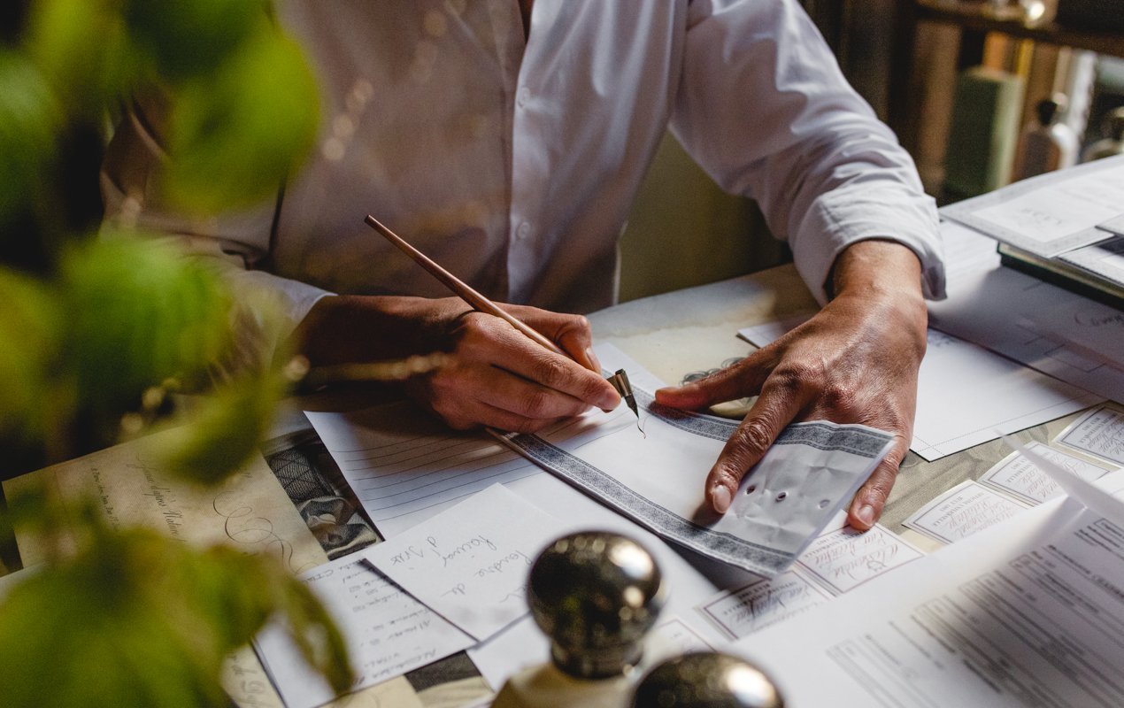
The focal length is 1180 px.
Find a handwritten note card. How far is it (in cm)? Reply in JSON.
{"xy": [470, 558], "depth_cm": 60.1}
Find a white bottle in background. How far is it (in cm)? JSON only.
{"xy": [1047, 141], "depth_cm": 122.4}
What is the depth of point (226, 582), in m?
0.344
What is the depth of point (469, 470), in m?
0.681
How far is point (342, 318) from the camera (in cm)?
78.8
